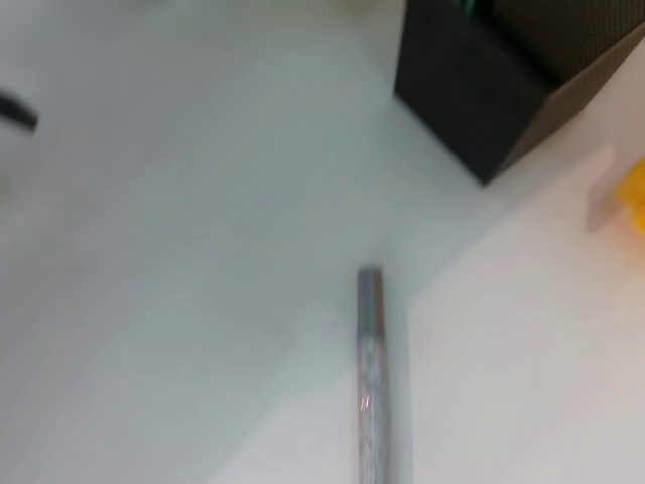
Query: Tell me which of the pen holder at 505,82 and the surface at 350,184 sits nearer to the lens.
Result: pen holder at 505,82
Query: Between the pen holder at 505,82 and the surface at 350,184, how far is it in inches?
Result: 4.3
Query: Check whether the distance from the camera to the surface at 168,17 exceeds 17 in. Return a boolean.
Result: false
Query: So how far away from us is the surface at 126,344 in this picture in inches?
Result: 11.8
